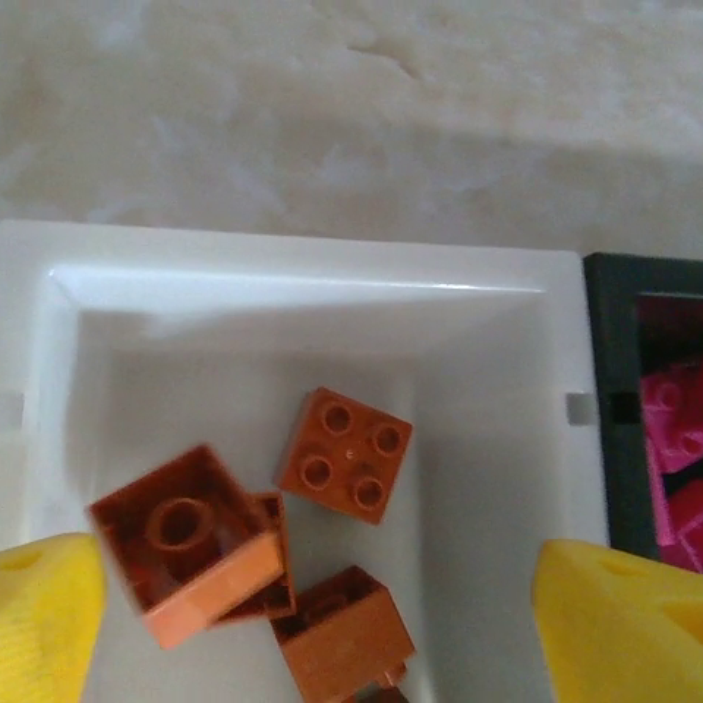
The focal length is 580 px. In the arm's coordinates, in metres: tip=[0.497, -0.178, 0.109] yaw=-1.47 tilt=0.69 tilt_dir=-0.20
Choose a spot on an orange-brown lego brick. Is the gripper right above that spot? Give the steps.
Orange-brown lego brick: at (344, 643)
Going straight down, the gripper lands at: (284, 544)
Error right in the picture ≈ 0.020 m
Error up in the picture ≈ -0.028 m
Picture right, in the arm's axes = (cos(yaw), sin(yaw)) = (cos(-1.47), sin(-1.47)) = (0.101, -0.995)
Picture up, in the arm's axes = (-sin(yaw), cos(yaw)) = (0.995, 0.101)
Move = error right × picture right + error up × picture up = 0.020 × (0.101, -0.995) + (-0.028) × (0.995, 0.101) = (-0.026, -0.023) m
Goal = tip + move = (0.497, -0.178) + (-0.026, -0.023) = (0.471, -0.201) m
Distance to move = √((-0.026)² + (-0.023)²) = 0.035 m
Lined up (within 0.02 m)? 0.035 ≥ 0.02, so no
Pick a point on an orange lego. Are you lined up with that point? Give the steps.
Orange lego: at (344, 454)
Going straight down, the gripper lands at: (284, 544)
Error right in the picture ≈ 0.023 m
Error up in the picture ≈ 0.020 m
Picture right, in the arm's axes = (cos(yaw), sin(yaw)) = (cos(-1.47), sin(-1.47)) = (0.101, -0.995)
Picture up, in the arm's axes = (-sin(yaw), cos(yaw)) = (0.995, 0.101)
Move = error right × picture right + error up × picture up = 0.023 × (0.101, -0.995) + 0.020 × (0.995, 0.101) = (0.022, -0.021) m
Goal = tip + move = (0.497, -0.178) + (0.022, -0.021) = (0.519, -0.199) m
Distance to move = √(0.022² + (-0.021)²) = 0.030 m
Lined up (within 0.02 m)? 0.030 ≥ 0.02, so no
